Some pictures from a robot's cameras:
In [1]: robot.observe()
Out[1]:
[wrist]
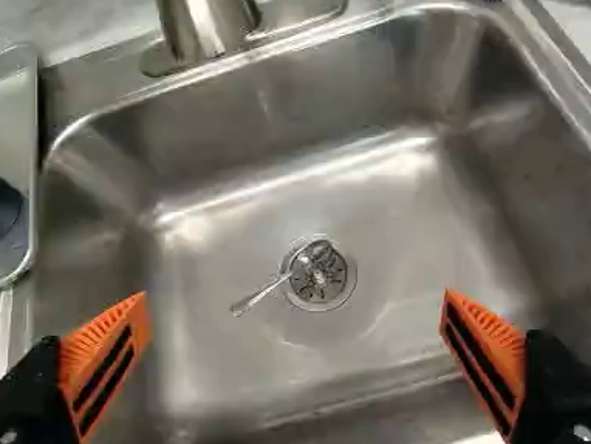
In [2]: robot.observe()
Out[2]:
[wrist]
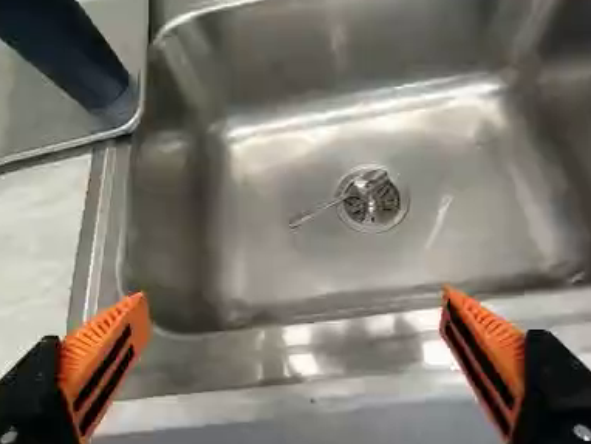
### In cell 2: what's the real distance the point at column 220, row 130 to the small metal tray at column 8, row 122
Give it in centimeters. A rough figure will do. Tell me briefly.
Looks like 28cm.

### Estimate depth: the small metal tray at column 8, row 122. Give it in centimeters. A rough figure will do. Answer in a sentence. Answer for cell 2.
That's 45cm.

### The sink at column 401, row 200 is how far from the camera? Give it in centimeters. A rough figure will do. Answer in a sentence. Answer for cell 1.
Its depth is about 55cm.

